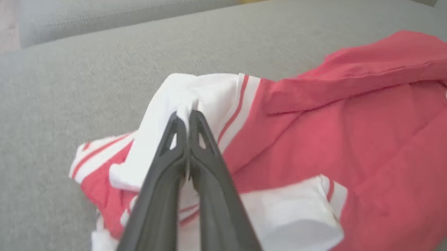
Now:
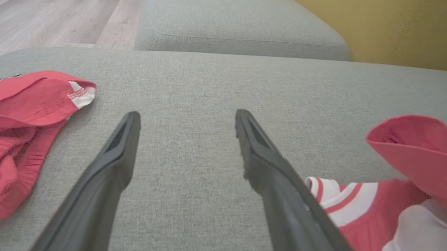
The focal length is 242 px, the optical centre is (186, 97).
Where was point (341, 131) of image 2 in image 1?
[230, 67]
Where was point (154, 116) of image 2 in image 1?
[34, 114]
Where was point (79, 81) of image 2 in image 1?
out of view
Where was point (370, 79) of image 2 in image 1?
[252, 15]
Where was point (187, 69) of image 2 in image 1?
[71, 53]
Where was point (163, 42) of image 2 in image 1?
[49, 34]
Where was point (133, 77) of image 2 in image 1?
[6, 79]
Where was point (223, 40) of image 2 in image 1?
[114, 16]
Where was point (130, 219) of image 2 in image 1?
[20, 233]
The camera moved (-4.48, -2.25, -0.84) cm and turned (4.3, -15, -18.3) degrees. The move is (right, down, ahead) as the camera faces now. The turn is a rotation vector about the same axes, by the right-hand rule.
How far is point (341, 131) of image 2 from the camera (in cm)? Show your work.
Same point in image 1: (230, 67)
Lens distortion: small
Corrected for the turn = (230, 67) rotated by (-4.3, 15, 18.3) degrees = (304, 111)
Shift in x = 304 - 341 = -37 px
Pixels from centre = 304 - 186 = 118 px
Depth = (focal length × move right - pixels from centre × move ahead) / shift = (242 × (-4.48) - 118 × (-0.84)) / (-37) = (-1084.16 - (-99.12)) / (-37) = -985.04 / (-37) = 26.6 cm
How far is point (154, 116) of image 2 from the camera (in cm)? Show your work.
Same point in image 1: (34, 114)
Lens distortion: small
Corrected for the turn = (34, 114) rotated by (-4.3, 15, 18.3) degrees = (110, 95)
Shift in x = 110 - 154 = -44 px
Pixels from centre = 110 - 186 = -76 px
Depth = (focal length × move right - pixels from centre × move ahead) / shift = (242 × (-4.48) - (-76) × (-0.84)) / (-44) = (-1084.16 - 63.84) / (-44) = -1148 / (-44) = 26.1 cm
